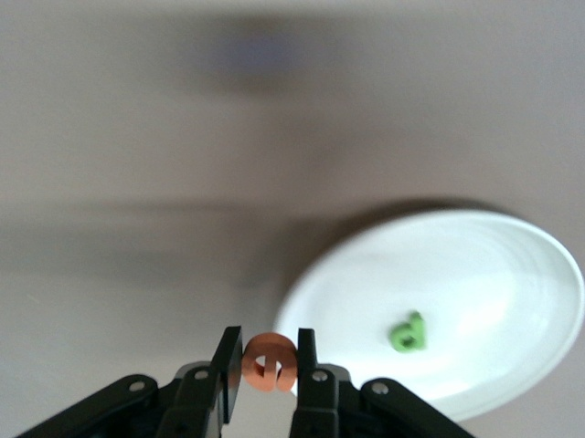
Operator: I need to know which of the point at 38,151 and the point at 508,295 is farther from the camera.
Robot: the point at 508,295
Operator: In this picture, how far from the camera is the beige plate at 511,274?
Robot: about 0.229 m
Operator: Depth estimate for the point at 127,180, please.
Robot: about 0.198 m
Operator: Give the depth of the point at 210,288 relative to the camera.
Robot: about 0.238 m
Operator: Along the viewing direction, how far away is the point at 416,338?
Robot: about 0.248 m
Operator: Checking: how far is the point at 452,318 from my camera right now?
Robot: about 0.249 m
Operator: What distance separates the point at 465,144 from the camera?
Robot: about 0.191 m
